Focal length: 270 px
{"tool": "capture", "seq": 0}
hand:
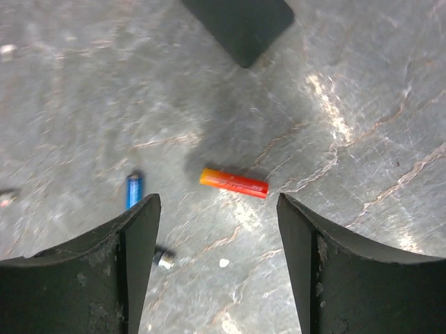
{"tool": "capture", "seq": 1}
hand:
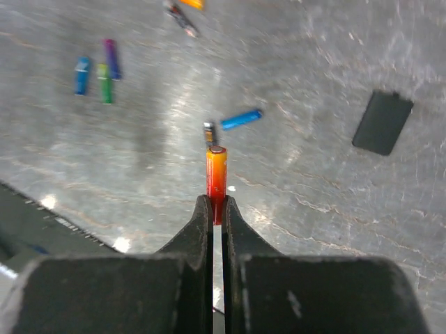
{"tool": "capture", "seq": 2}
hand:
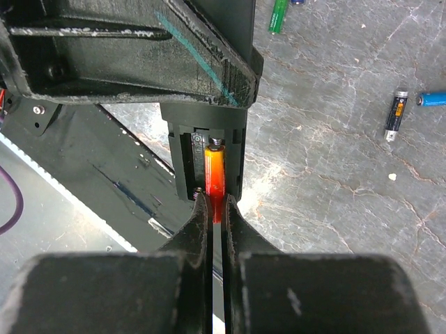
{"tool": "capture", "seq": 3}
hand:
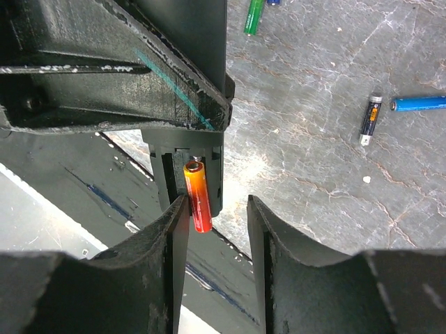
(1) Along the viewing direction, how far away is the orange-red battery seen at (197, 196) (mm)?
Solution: About 142 mm.
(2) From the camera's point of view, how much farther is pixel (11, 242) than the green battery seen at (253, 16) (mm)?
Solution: About 142 mm.
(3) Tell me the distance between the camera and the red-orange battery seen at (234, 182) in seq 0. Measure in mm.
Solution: About 168 mm.
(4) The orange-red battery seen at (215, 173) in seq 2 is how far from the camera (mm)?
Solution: About 130 mm.
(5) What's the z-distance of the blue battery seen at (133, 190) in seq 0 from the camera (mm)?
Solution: About 180 mm.
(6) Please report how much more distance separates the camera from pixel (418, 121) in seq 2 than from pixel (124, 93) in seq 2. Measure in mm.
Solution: About 135 mm.
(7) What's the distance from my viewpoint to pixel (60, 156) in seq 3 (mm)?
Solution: About 299 mm.
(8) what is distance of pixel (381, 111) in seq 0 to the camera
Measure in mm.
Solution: About 150 mm.
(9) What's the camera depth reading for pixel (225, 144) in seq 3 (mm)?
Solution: About 268 mm.
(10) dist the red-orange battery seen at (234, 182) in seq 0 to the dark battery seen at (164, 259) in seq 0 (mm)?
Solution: About 81 mm.
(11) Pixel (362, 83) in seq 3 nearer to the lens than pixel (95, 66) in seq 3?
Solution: No.
